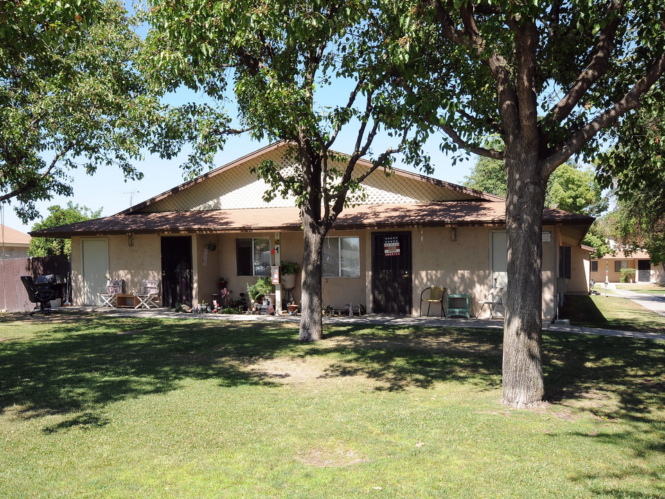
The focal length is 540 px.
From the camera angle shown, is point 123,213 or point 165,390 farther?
point 123,213

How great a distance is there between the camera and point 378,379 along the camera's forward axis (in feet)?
26.4

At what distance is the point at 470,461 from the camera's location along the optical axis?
15.7 ft

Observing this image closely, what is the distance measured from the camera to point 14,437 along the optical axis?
5.46 meters

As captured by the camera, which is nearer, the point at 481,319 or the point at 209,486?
the point at 209,486

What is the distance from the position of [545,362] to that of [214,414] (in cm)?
560

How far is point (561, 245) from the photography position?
21.2 metres

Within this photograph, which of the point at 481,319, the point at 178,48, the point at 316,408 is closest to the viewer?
the point at 316,408

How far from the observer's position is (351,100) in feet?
36.4

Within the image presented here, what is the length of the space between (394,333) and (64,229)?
1172 cm

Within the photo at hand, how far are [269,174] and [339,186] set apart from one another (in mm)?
1464

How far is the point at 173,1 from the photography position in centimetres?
857

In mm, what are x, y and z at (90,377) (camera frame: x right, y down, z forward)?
(-3596, 1898, 8070)

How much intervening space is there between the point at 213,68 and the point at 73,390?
667cm

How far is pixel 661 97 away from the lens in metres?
8.11

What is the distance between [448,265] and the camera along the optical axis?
47.5 ft

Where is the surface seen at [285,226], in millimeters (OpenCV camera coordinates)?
(-1272, -612, 14799)

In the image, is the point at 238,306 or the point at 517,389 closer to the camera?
the point at 517,389

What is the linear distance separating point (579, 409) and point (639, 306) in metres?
16.9

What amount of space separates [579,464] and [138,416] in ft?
15.0

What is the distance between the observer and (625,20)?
311 inches

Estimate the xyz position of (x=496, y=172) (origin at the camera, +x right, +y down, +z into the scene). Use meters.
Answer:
(11.23, -5.30, 37.39)

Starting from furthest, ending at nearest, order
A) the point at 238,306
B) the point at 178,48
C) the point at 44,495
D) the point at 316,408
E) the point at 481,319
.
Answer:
the point at 238,306
the point at 481,319
the point at 178,48
the point at 316,408
the point at 44,495
